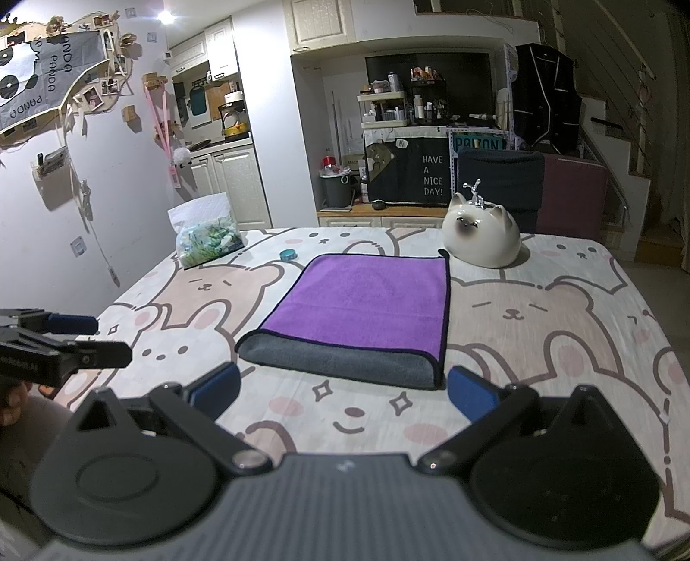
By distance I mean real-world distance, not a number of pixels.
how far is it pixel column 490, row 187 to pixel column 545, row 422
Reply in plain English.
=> Approximately 1.34 meters.
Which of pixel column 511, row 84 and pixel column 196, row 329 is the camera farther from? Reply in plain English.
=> Farther: pixel column 511, row 84
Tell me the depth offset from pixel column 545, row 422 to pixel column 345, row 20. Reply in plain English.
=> Estimated 1.46 meters.
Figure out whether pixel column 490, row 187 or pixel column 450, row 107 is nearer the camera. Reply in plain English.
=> Pretty sure it's pixel column 490, row 187.
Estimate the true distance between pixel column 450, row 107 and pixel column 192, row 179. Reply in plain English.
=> It comes to 1.88 meters.
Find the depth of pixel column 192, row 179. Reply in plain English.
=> It's roughly 1.31 meters from the lens.
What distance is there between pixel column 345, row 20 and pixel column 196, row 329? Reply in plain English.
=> They're about 2.11 meters apart.
